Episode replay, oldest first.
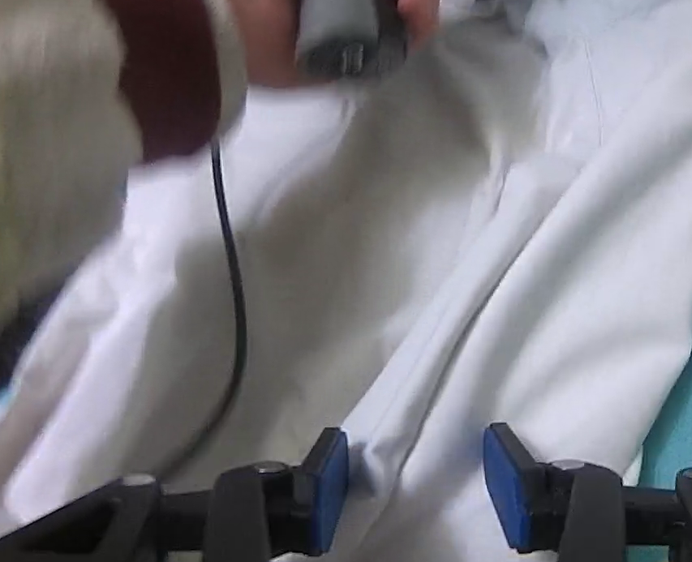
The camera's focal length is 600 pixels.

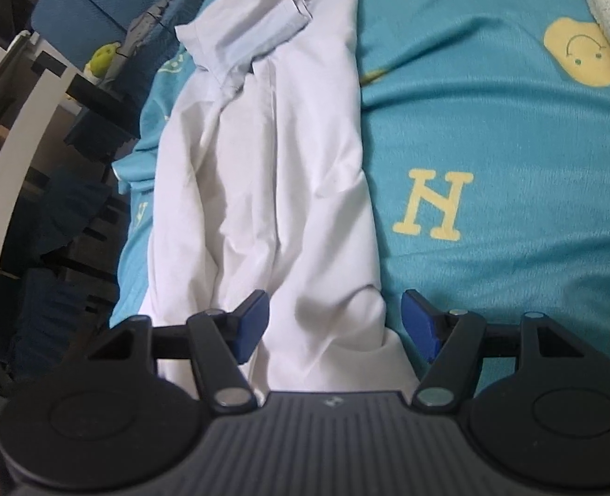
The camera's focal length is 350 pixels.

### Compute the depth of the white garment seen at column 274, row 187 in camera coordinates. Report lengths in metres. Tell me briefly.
0.244 metres from the camera.

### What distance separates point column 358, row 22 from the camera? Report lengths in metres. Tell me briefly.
Maybe 0.296 metres.

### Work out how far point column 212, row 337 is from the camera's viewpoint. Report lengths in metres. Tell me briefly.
Roughly 0.089 metres from the viewpoint.

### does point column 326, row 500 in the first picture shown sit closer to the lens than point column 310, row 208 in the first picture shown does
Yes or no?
yes

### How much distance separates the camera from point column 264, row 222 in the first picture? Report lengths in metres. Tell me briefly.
0.288 metres from the camera.

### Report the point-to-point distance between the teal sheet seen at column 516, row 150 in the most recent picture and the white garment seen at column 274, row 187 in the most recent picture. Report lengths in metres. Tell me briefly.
Best guess: 0.165 metres.

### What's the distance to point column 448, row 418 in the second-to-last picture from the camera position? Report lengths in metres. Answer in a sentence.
It's about 0.166 metres away.

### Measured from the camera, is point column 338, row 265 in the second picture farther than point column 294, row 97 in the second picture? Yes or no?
no

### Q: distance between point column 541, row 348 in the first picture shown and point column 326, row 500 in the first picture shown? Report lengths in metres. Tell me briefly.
Close to 0.101 metres.

